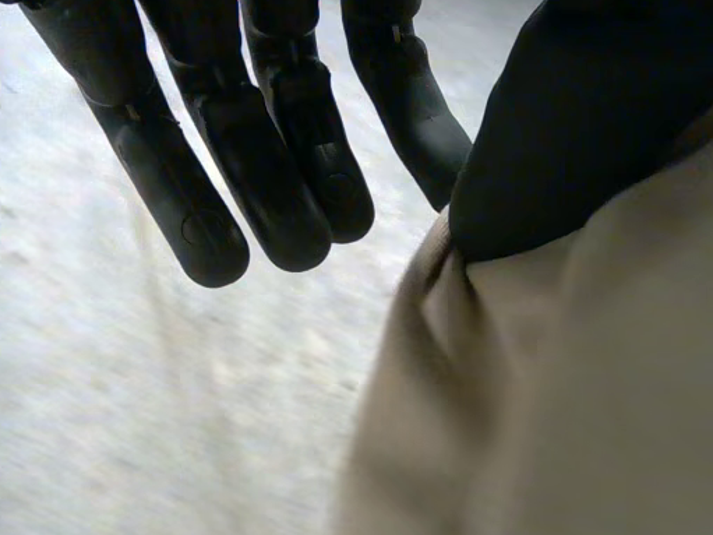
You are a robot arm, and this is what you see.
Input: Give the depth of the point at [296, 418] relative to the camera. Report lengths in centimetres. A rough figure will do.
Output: 61
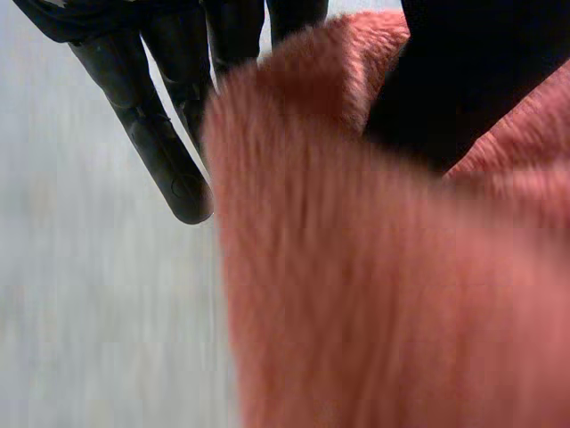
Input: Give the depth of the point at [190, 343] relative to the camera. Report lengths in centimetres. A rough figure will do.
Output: 52
